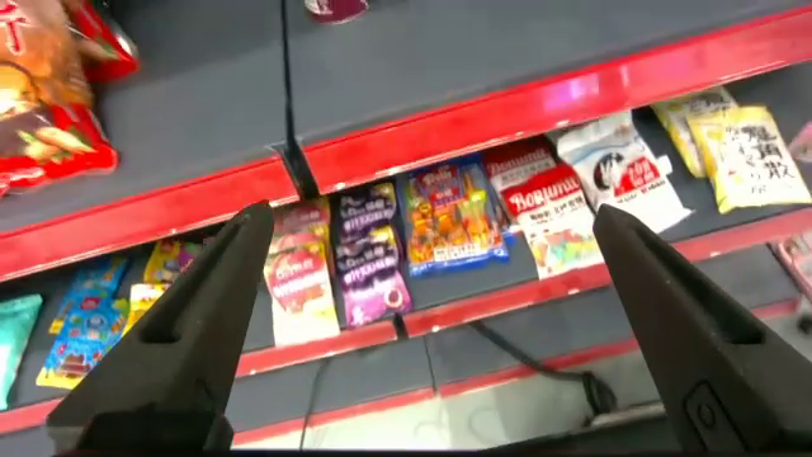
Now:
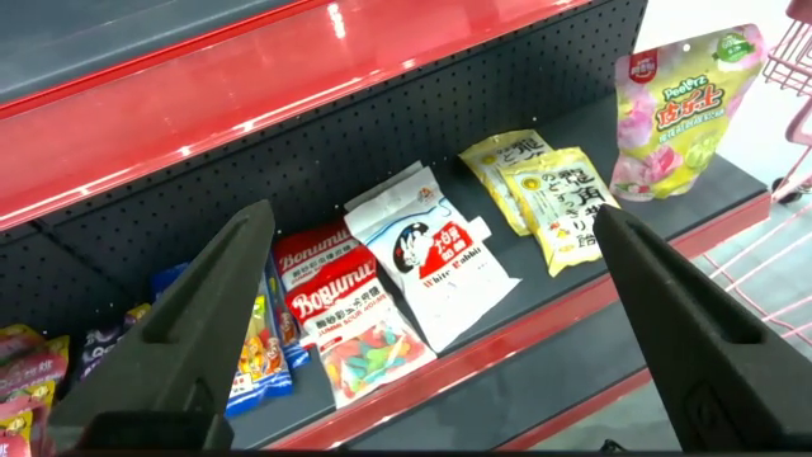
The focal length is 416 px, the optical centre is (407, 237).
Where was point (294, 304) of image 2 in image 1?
[511, 199]
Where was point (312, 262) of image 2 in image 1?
[518, 171]
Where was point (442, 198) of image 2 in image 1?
[636, 136]
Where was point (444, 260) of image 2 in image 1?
[635, 186]
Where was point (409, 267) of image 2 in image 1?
[606, 186]
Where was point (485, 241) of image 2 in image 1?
[668, 176]
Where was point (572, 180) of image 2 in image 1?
[754, 136]
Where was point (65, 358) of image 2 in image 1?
[328, 213]
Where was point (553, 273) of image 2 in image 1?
[722, 211]
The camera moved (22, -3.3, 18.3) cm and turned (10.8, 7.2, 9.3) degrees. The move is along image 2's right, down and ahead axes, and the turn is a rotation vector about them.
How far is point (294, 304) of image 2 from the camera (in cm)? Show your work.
Match in image 1: (511, 199)
Lens distortion: small
With the camera's turn undone = (511, 199) rotated by (-10.8, -7.2, -9.3) degrees = (456, 266)
Parallax in x = 456 - 294 = 162 px
Pixels from centre = 456 - 407 = 49 px
Depth = (focal length * move right - pixels from centre * move ahead) / parallax = (416 * 22 - 49 * 18.3) / 162 = (9152 - 896.7) / 162 = 8255.3 / 162 = 51.0 cm
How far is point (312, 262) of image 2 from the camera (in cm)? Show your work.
Match in image 1: (518, 171)
Lens distortion: small
With the camera's turn undone = (518, 171) rotated by (-10.8, -7.2, -9.3) degrees = (457, 238)
Parallax in x = 457 - 312 = 145 px
Pixels from centre = 457 - 407 = 50 px
Depth = (focal length * move right - pixels from centre * move ahead) / parallax = (416 * 22 - 50 * 18.3) / 145 = (9152 - 915) / 145 = 8237 / 145 = 56.8 cm
